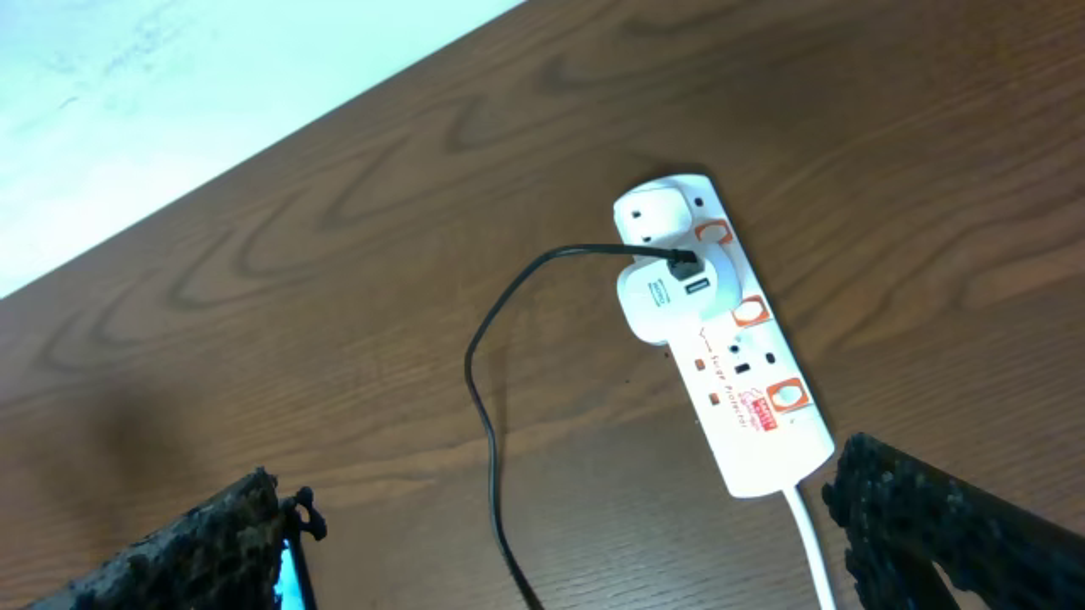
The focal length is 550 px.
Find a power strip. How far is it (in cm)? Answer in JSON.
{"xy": [699, 310], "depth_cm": 32.1}
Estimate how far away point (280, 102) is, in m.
0.491
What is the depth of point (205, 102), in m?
0.466
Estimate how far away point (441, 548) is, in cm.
40.6
